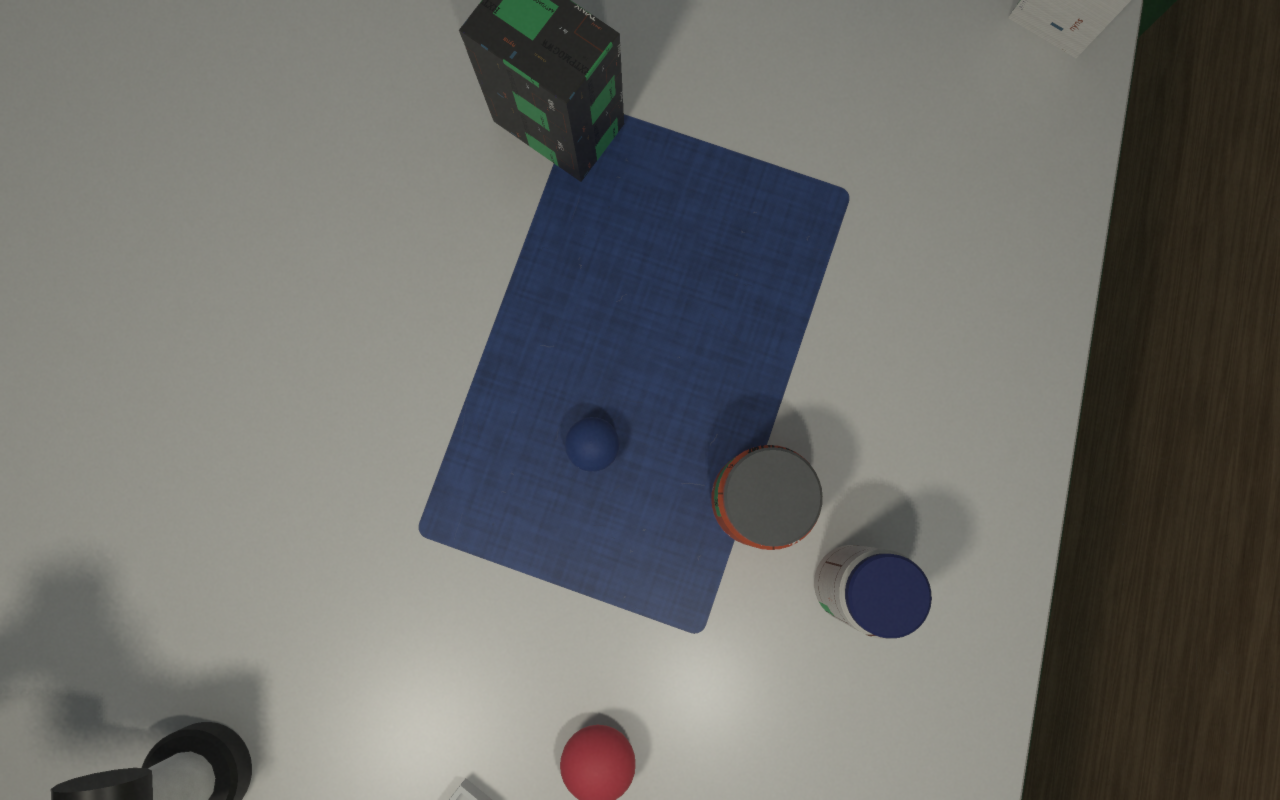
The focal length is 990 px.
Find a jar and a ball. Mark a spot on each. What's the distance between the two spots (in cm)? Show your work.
Jar: at (767, 497), depth ≈ 70.0 cm
Ball: at (597, 763), depth ≈ 71.9 cm
Gap in the image plane ≈ 22.9 cm
Depth gap = 71.9 − 70.0 = 1.9 cm
Distance = √(gap in the image plane² + depth gap²) = √(22.9² + 1.9²) = 23.0 cm
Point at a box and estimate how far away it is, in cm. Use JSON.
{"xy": [549, 77], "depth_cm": 67.0}
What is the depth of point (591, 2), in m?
0.845
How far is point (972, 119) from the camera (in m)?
0.831
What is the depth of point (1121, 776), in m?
1.144
